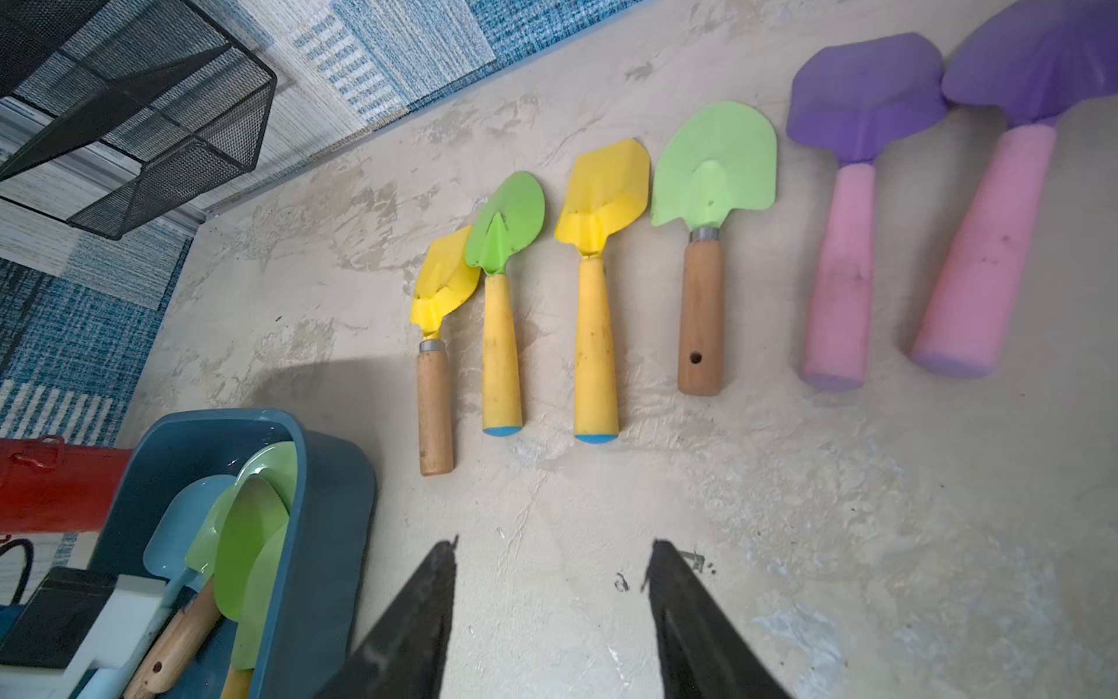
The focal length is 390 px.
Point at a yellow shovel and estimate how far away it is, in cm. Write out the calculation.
Pixel: (607, 190)
Edges: (574, 432), (610, 145)
Size in pixels = sqrt((610 - 574)^2 + (432 - 145)^2) = 289 px
Physical size ≈ 19.3 cm
Depth = focal length * physical size / size in pixels = 390 * 19.3 / 289 = 26.0 cm
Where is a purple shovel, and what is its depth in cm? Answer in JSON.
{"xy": [867, 98], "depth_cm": 20.1}
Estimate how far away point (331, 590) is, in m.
0.249
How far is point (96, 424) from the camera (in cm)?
58.2
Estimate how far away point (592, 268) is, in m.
0.240
